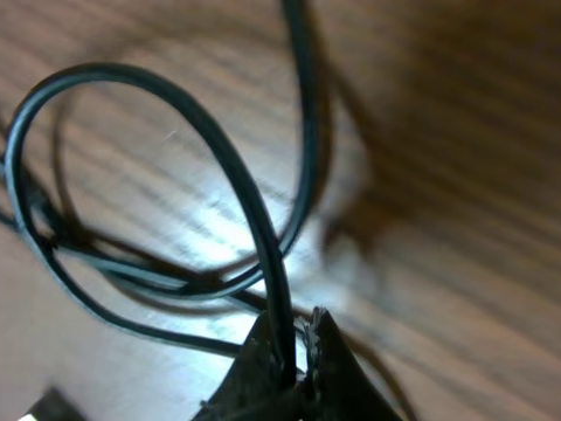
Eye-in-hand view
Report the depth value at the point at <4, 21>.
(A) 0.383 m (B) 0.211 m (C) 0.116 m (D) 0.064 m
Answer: C
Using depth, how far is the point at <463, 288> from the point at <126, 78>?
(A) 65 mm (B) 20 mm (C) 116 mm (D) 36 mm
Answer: C
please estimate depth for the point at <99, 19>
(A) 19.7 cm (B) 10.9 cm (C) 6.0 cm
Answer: B
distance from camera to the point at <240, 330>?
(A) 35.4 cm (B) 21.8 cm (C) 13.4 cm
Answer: C
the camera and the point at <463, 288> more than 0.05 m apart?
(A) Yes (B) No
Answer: A
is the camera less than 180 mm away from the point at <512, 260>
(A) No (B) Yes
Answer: B
